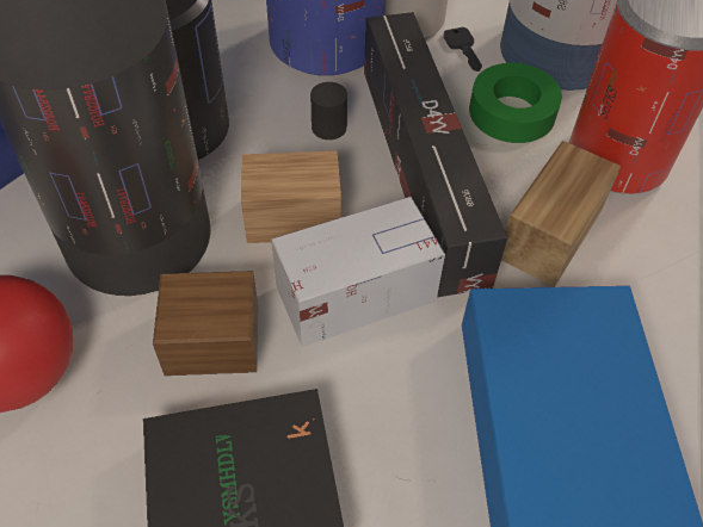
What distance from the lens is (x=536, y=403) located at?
36.9 cm

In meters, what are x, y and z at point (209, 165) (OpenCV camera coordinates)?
(-0.093, -0.064, 0.505)

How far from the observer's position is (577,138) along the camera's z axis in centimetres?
49.2

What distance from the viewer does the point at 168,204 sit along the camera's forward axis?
402 mm

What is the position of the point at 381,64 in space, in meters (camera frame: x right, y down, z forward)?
(0.019, -0.127, 0.497)

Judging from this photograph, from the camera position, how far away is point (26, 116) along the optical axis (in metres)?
0.333

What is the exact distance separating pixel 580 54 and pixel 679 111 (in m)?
0.112

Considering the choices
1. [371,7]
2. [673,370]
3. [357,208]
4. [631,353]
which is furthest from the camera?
[371,7]

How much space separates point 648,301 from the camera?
1.475ft

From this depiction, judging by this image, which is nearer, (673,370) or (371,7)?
(673,370)

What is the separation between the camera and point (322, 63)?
541 millimetres

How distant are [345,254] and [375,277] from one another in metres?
0.021

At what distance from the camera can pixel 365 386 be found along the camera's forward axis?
0.414m

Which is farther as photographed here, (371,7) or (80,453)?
(371,7)

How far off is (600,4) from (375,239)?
0.743 feet

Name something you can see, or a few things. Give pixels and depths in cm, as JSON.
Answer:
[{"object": "box", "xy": [240, 491], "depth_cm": 35.1}, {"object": "block", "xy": [557, 212], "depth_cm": 43.1}]

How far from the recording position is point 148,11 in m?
0.322

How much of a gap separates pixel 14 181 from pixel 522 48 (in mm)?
353
